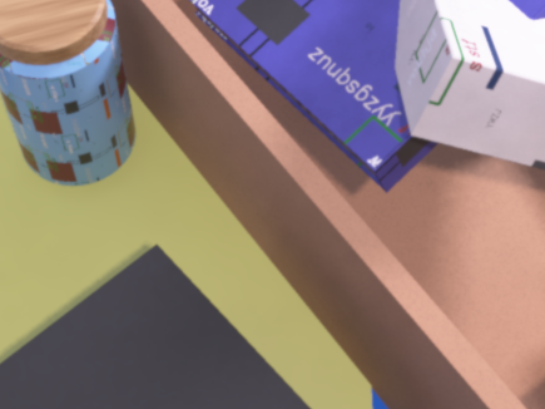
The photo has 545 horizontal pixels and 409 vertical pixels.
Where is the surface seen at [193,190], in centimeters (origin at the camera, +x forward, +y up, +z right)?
(64.9, 0.8, -4.5)

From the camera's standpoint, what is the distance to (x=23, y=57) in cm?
53.9

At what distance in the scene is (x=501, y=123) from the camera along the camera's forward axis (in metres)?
0.489

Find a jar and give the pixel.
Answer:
[58,67]

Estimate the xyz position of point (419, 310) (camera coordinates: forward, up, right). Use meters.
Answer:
(0.487, -0.046, 0.063)

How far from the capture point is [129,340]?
0.514m

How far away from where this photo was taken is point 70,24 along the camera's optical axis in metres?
0.539

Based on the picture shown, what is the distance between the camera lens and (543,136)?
19.48 inches

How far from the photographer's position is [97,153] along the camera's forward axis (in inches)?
24.41

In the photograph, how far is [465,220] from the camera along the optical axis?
0.640m

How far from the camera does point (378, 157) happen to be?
0.514m
